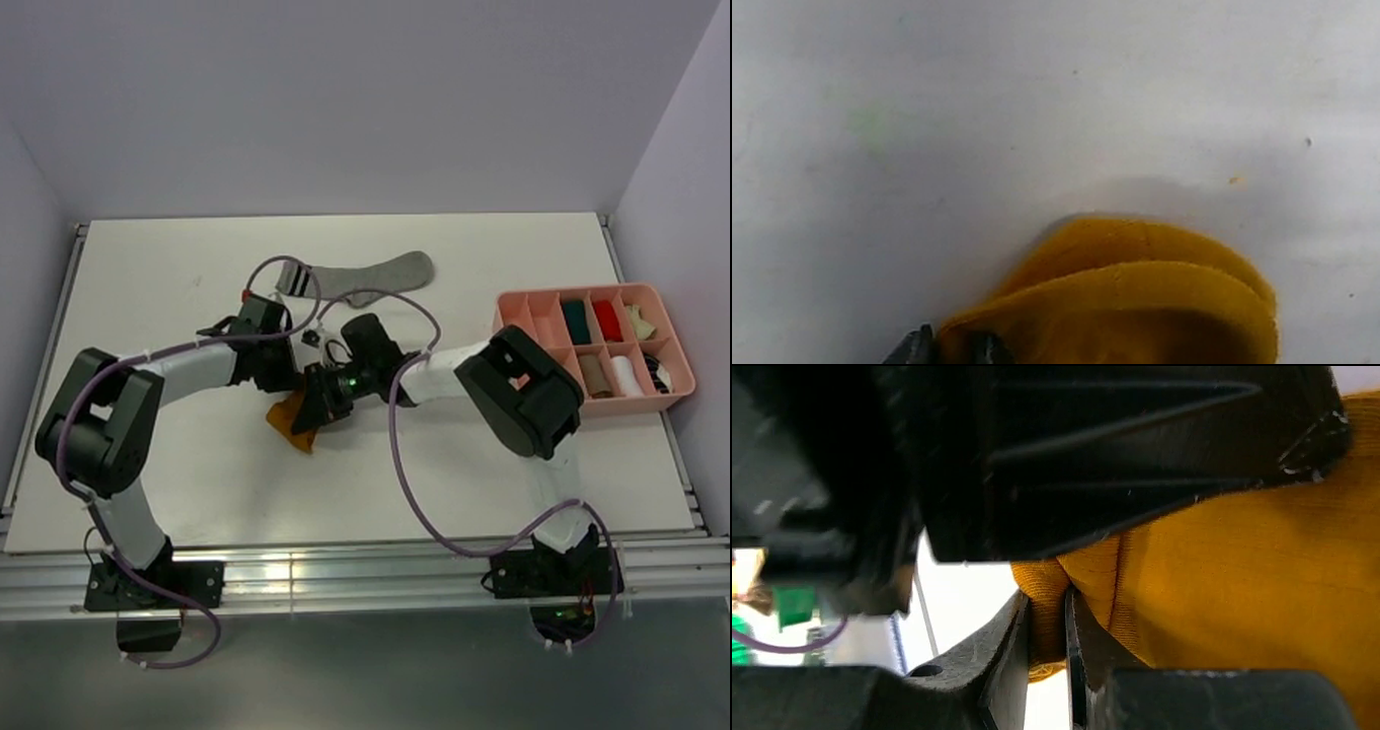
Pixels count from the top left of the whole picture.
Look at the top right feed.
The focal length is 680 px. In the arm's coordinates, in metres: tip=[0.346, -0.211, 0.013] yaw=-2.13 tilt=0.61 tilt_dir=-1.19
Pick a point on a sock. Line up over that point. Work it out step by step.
Sock: at (1140, 349)
Where the gripper would land: (951, 344)
Error right in the image ~ 0.047 m
Error up in the image ~ -0.009 m
Image right, in the arm's axes = (cos(yaw), sin(yaw)) = (cos(-2.13), sin(-2.13)) = (-0.531, -0.848)
Image up, in the arm's axes = (-sin(yaw), cos(yaw)) = (0.848, -0.531)
Move = error right * image right + error up * image up = 0.047 * (-0.531, -0.848) + (-0.009) * (0.848, -0.531) = (-0.033, -0.035) m
Target = tip + move = (0.346, -0.211) + (-0.033, -0.035) = (0.313, -0.246) m
Length of the move = sqrt((-0.033)**2 + (-0.035)**2) = 0.048 m
Lined up already (within 0.02 m)? 0.048 >= 0.02, so no
